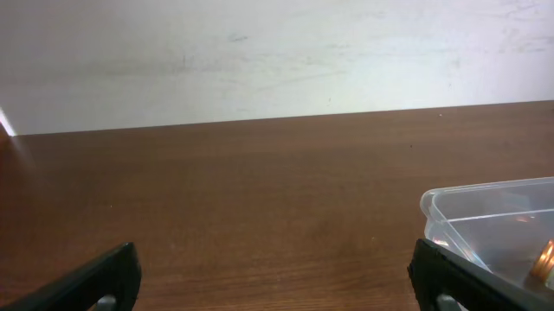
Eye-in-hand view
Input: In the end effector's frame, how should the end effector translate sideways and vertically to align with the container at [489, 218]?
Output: Right 0.195 m / down 0.093 m
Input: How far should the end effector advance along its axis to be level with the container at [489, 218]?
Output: About 0.135 m
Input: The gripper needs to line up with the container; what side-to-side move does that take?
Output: Right 0.195 m
